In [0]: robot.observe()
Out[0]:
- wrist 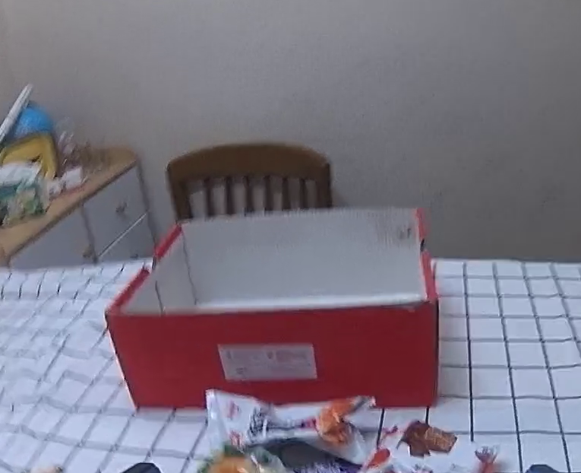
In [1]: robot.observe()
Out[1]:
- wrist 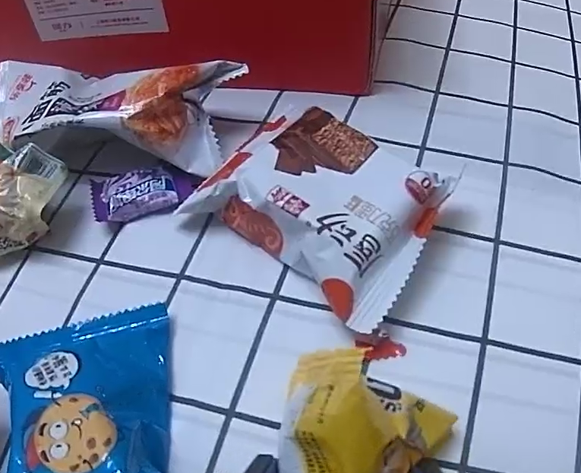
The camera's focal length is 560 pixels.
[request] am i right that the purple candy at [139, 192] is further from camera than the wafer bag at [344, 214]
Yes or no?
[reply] Yes
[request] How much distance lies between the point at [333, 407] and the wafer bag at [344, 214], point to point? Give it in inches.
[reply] 3 inches
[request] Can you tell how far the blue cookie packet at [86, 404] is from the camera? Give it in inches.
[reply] 6 inches
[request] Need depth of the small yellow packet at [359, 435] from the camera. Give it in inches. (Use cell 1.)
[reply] 5 inches
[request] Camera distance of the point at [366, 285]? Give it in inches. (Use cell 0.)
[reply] 26 inches
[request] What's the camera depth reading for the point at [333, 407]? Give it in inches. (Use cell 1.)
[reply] 5 inches
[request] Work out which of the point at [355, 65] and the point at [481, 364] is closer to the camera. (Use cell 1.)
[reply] The point at [481, 364]
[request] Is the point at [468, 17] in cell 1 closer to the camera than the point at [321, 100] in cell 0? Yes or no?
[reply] Yes
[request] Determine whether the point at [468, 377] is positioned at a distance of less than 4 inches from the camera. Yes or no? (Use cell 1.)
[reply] No
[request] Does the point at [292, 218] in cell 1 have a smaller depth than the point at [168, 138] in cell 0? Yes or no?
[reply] Yes
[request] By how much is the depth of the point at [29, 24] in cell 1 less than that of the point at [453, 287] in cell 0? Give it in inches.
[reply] 15 inches
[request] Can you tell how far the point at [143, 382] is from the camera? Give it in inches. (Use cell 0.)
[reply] 19 inches
